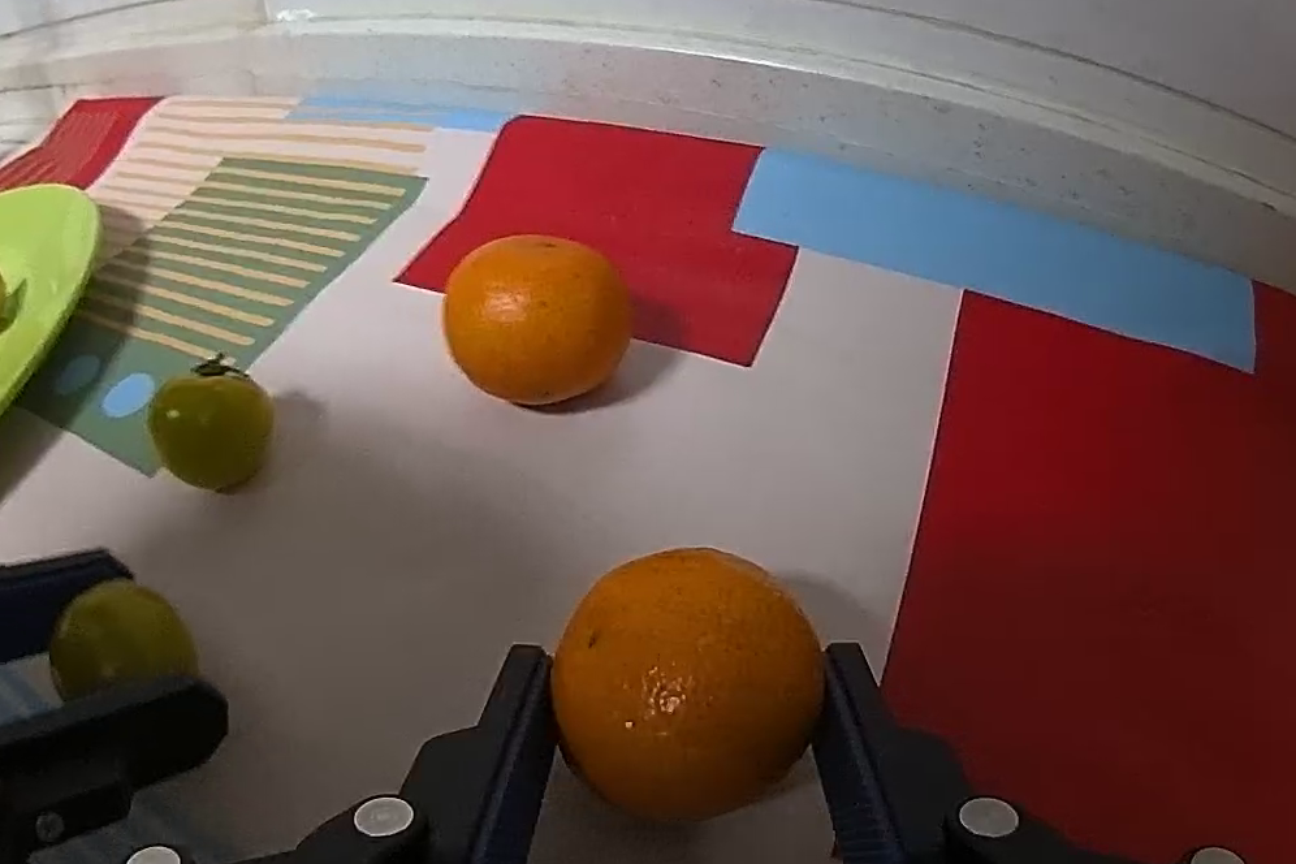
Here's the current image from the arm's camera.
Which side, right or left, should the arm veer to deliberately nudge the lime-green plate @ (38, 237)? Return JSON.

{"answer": "left"}

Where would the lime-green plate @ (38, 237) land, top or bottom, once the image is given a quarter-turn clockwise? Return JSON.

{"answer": "top"}

